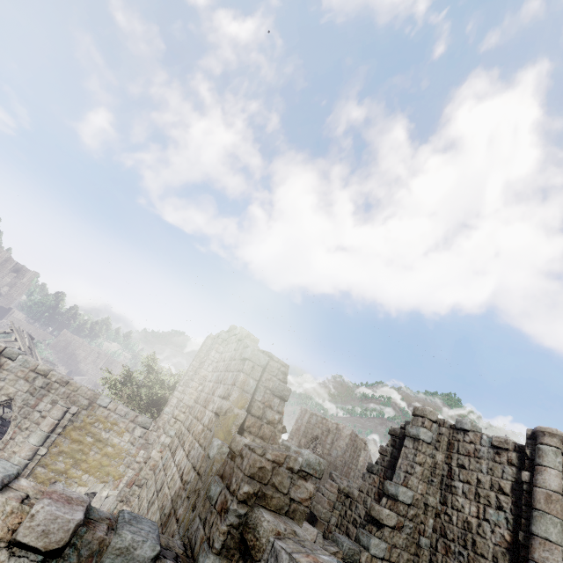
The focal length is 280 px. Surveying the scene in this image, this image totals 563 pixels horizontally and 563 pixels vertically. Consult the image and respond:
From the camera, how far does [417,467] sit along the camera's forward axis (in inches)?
447

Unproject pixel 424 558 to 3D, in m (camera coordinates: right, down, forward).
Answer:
(5.15, 9.96, 10.13)

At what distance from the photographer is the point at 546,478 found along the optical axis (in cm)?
838

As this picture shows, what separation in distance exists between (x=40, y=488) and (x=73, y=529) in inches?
36.8

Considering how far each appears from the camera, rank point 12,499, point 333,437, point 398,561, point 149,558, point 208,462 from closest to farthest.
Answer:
1. point 12,499
2. point 149,558
3. point 208,462
4. point 398,561
5. point 333,437

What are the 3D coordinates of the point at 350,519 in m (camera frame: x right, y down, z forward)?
(3.32, 11.45, 13.55)

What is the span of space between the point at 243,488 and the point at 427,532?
10.5 metres

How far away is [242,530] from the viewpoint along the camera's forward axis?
4.19 metres

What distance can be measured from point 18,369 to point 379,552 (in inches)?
720

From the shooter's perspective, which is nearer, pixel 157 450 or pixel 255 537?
pixel 255 537

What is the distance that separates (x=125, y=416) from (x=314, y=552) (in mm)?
16045

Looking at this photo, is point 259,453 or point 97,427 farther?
point 97,427

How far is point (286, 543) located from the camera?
11.7ft

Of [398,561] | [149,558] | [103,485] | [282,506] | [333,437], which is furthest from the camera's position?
[333,437]

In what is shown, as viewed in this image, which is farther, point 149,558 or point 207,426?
point 207,426

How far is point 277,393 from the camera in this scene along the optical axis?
382 inches

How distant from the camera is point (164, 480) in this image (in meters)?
9.30

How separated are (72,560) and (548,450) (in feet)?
40.0

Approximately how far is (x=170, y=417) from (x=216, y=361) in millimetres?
3210

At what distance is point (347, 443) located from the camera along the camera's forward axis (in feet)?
85.7

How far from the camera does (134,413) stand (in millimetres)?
16078

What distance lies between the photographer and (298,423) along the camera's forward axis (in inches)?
1159

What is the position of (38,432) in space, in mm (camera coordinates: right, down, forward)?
(-11901, 7382, 13773)
